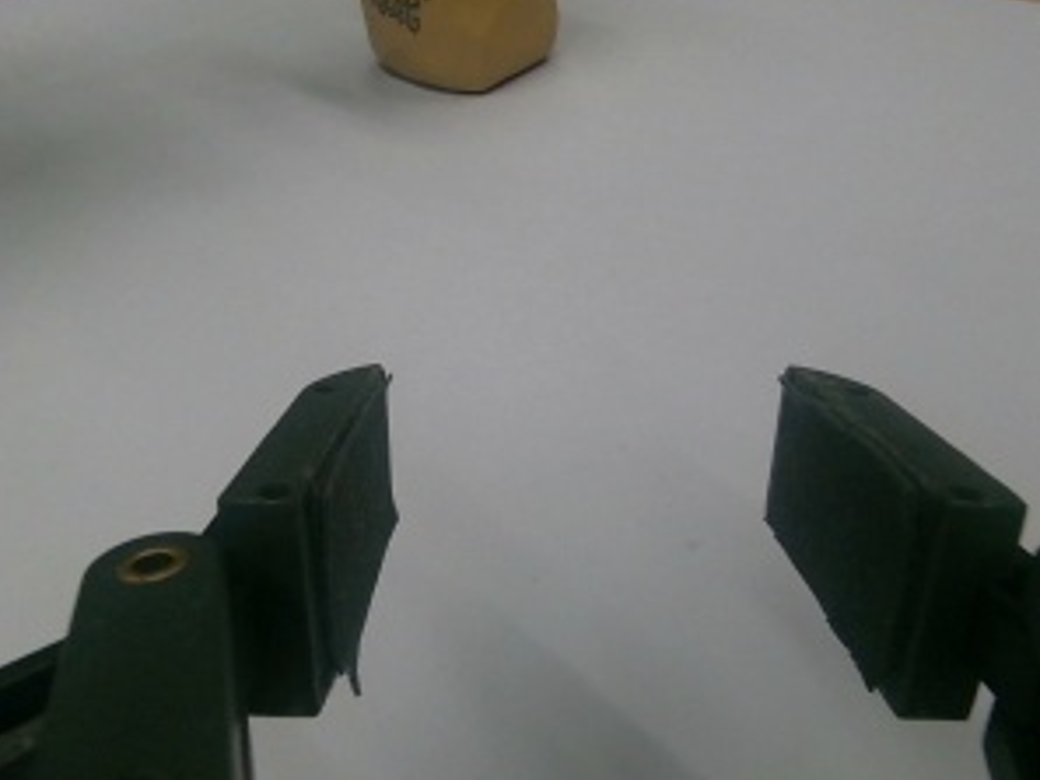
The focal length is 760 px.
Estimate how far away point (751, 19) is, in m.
0.34
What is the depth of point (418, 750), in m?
0.13
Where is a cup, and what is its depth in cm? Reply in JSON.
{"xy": [456, 29], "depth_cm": 29.1}
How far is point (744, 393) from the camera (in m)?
0.18
